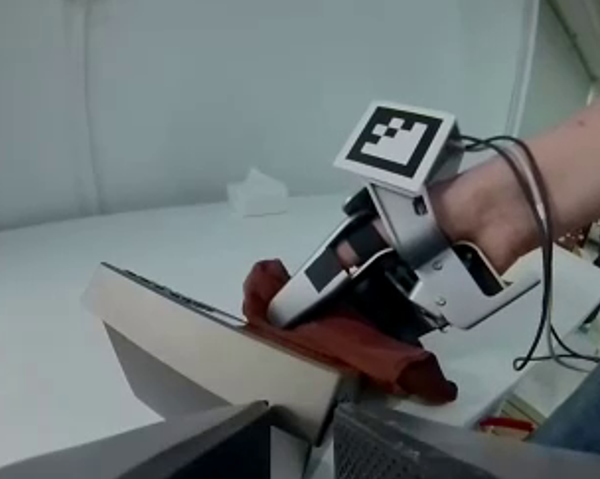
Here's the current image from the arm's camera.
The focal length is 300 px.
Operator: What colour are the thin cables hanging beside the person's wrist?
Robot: Black
Operator: What's the depth to the cloth at x=352, y=345? Use a full sentence.
Robot: The photo places the cloth at x=352, y=345 at a depth of 192 millimeters.
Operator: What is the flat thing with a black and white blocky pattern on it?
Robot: It is a square marker tag mounted on the device at the person's wrist.
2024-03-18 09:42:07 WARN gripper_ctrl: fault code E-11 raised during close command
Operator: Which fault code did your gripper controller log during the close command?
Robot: The logged fault code was E-11.
Operator: Estimate depth: pixel x=375, y=22. Use a full sentence.
Robot: From the look of it, pixel x=375, y=22 is 751 millimeters from the camera.
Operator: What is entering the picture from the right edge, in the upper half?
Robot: A person's bare arm
